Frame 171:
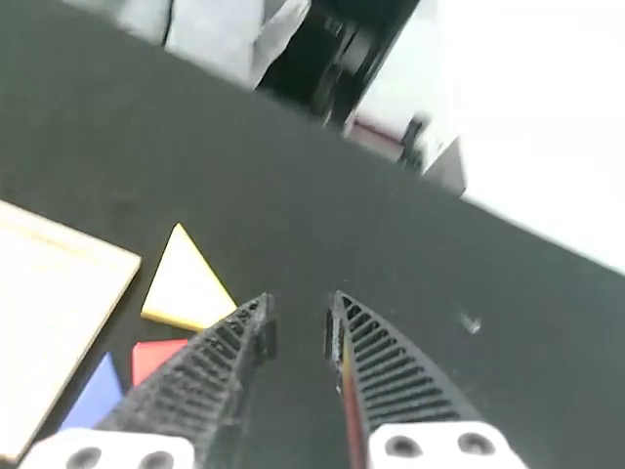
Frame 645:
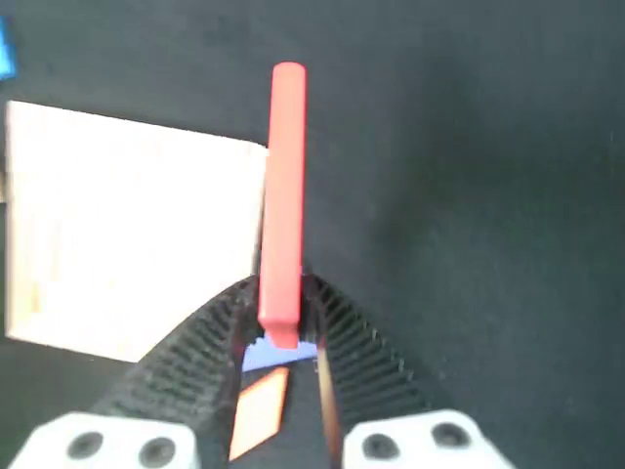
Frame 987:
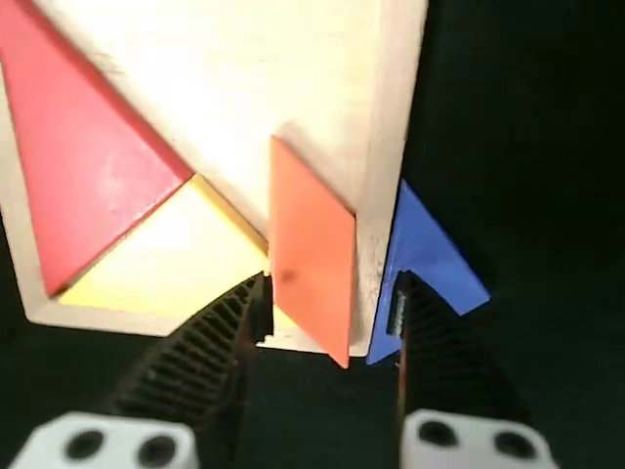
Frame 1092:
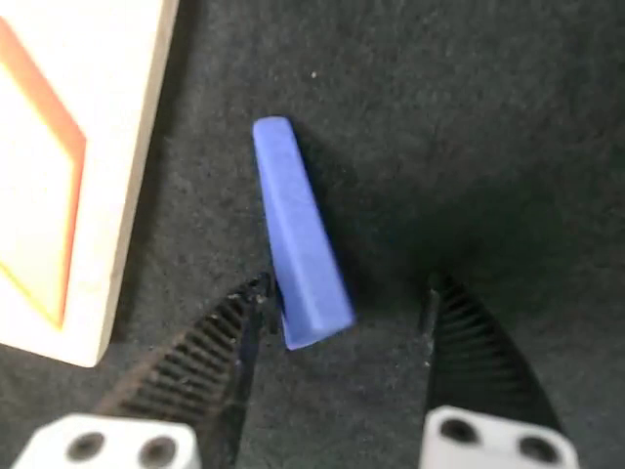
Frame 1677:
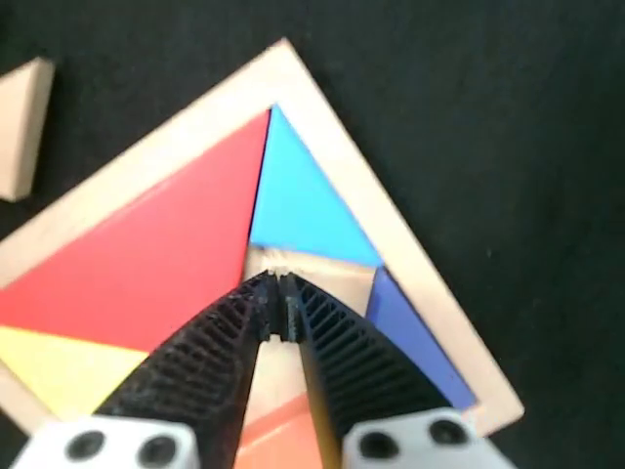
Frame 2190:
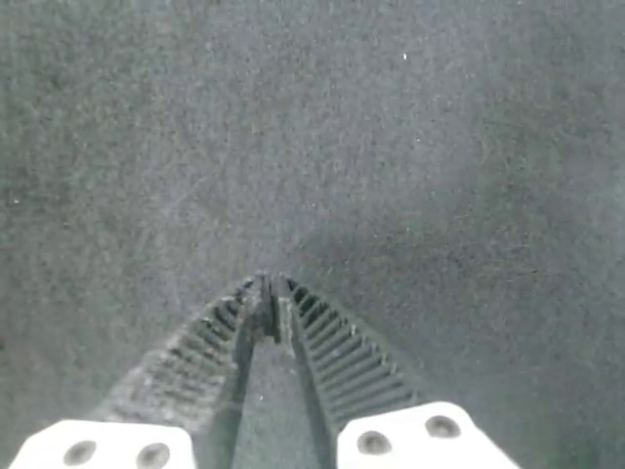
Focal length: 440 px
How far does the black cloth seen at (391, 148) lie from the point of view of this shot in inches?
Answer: 5.9
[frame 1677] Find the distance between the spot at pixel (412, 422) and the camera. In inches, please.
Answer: 3.0
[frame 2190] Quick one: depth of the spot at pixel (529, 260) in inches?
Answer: 6.0
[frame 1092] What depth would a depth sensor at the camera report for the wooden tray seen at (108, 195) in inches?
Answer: 4.0
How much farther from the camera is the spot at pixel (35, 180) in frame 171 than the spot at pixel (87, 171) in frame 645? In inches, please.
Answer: 2.7
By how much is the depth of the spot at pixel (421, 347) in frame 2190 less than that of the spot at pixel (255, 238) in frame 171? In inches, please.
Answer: 6.9
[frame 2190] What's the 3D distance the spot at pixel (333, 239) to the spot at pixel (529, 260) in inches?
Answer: 2.7
